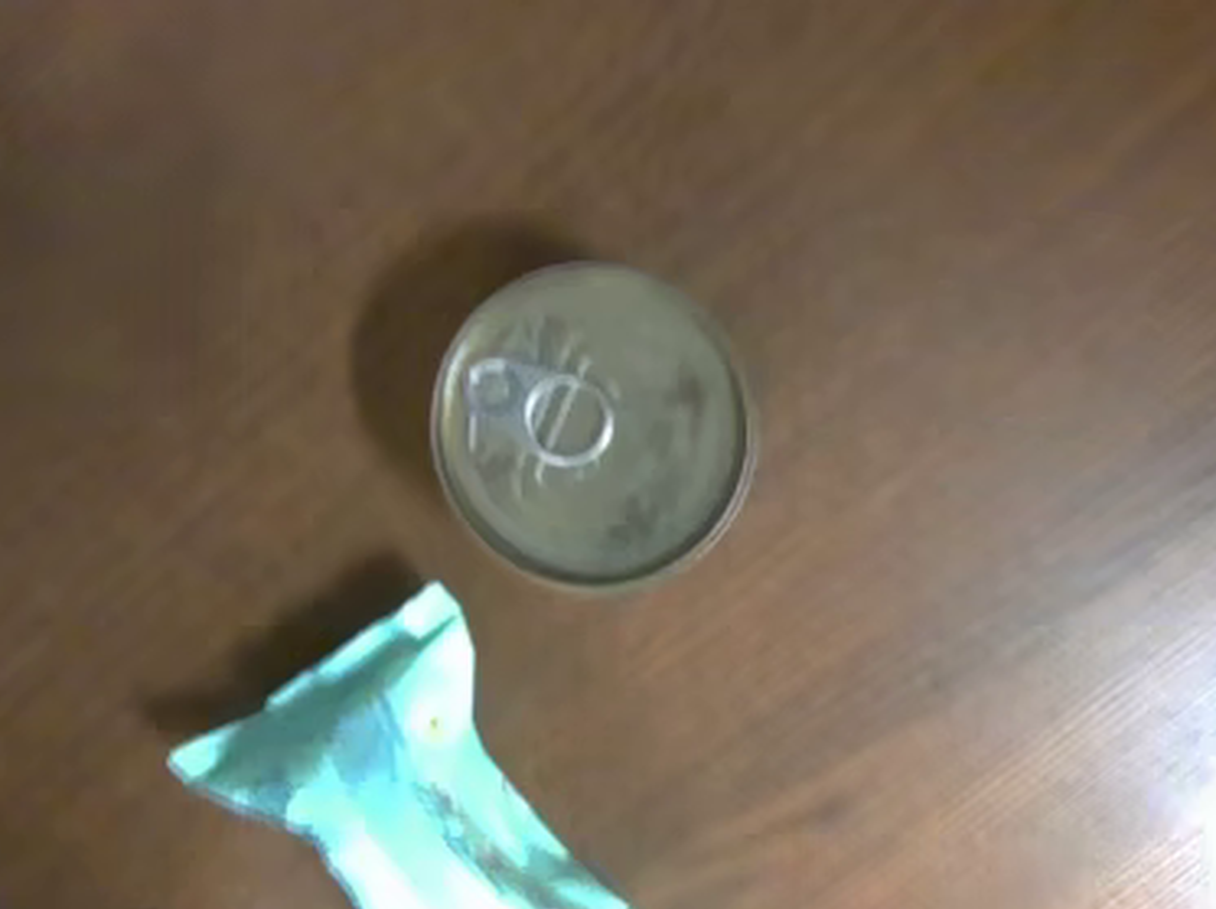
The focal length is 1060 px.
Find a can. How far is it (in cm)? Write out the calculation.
Location: (594, 425)
Edges: (594, 265), (594, 588)
Size in pixels = 588 - 265 = 323 px
Actual size ≈ 7.7 cm
Distance from the camera = focal length · actual size / size in pixels = 1060 · 7.7 / 323 = 25.3 cm
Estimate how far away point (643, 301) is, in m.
0.248
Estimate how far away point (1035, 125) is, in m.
0.274
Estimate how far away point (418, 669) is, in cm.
26.4
